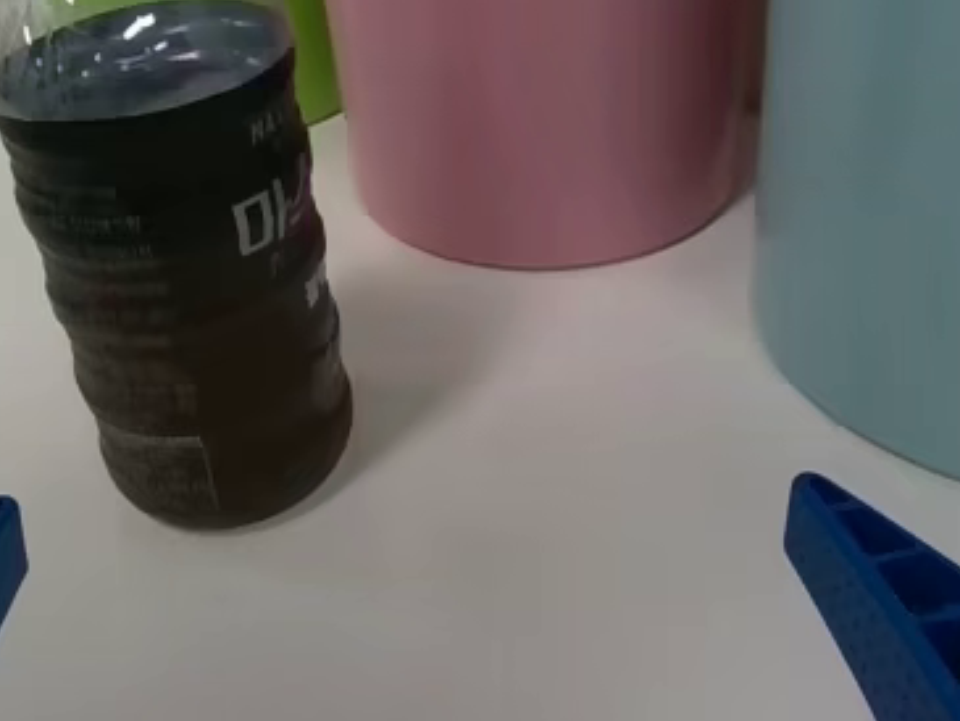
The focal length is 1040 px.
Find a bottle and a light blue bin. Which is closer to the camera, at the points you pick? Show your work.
Bottle: pixel (140, 90), depth ≈ 20.0 cm
Light blue bin: pixel (898, 206), depth ≈ 23.5 cm
Comparison: 20.0 < 23.5
Closer to the camera: bottle
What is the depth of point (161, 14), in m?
0.20
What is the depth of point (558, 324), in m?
0.33
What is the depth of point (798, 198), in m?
0.27
